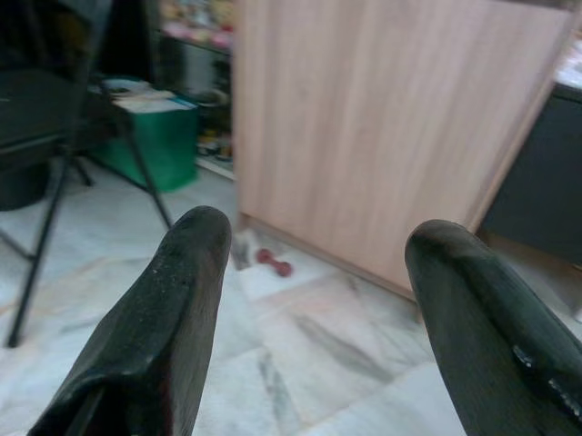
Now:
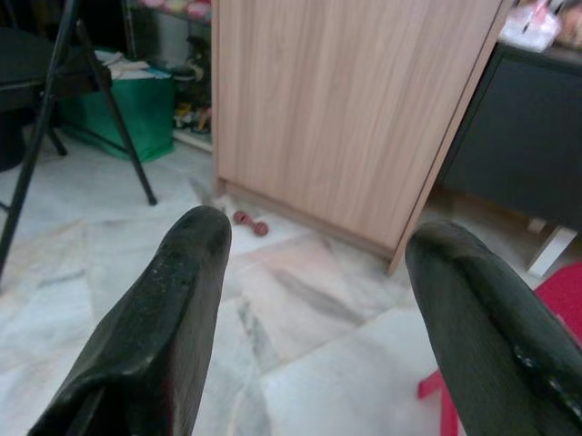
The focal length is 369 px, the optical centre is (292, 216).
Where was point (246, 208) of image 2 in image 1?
[270, 244]
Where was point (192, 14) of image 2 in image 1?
[216, 44]
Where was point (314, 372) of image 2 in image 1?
out of view
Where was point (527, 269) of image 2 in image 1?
[573, 314]
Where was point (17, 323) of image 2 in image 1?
[38, 375]
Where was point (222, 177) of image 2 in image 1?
[244, 212]
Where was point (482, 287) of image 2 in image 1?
on the gripper
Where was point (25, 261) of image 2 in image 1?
[48, 304]
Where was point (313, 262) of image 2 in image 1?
[338, 307]
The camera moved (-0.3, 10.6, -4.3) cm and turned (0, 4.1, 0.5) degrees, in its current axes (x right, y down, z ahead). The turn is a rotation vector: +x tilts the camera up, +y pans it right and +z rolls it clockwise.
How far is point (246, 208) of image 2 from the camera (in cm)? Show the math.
In image 1: (270, 244)
Lens distortion: small
With the camera's turn undone = (270, 244) rotated by (0, -4.1, -0.5) degrees = (244, 244)
Parallax in y = 244 - 208 = 36 px
Pixels from centre = 244 - 216 = 28 px
Depth = (focal length · move down - pixels from centre · move ahead) / parallax = (369 · 10.6 - 28 · (-4.3)) / 36 = (3911.4 - (-120.4)) / 36 = 4031.8 / 36 = 112.0 cm
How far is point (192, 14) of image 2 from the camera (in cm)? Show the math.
In image 1: (216, 44)
Lens distortion: small
With the camera's turn undone = (216, 44) rotated by (0, -4.1, -0.5) degrees = (186, 42)
Parallax in y = 42 - 14 = 28 px
Pixels from centre = 42 - 216 = -174 px
Depth = (focal length · move down - pixels from centre · move ahead) / parallax = (369 · 10.6 - (-174) · (-4.3)) / 28 = (3911.4 - 748.2) / 28 = 3163.2 / 28 = 113.0 cm
